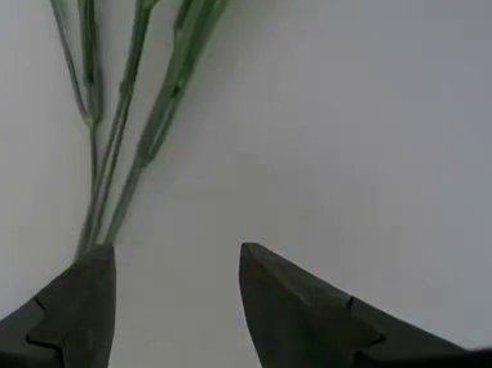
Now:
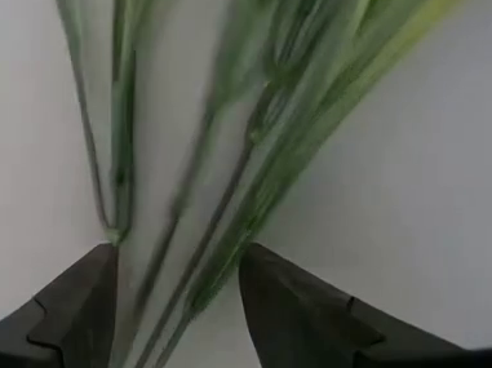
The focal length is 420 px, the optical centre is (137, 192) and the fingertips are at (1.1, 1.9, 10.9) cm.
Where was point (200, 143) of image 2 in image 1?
[140, 40]
